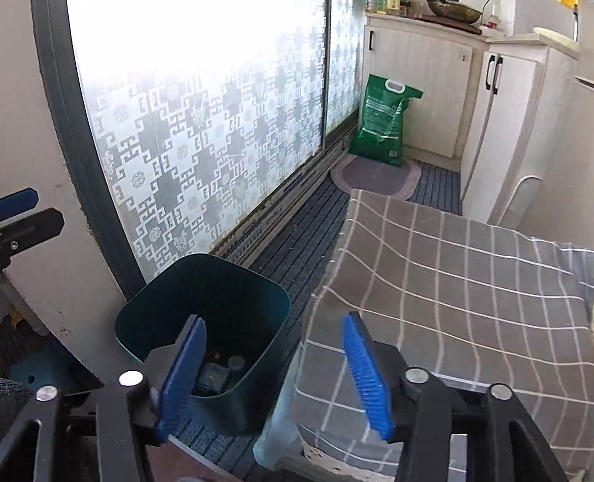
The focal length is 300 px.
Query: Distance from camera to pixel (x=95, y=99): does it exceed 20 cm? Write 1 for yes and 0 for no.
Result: 1
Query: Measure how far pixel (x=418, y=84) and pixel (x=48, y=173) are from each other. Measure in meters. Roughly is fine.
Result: 1.49
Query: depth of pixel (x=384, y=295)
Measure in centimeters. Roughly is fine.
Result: 24
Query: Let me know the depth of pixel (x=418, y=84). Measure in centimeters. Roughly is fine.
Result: 124
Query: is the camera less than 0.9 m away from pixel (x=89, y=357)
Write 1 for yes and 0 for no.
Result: 1
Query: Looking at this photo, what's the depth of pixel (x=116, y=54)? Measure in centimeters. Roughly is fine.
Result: 30
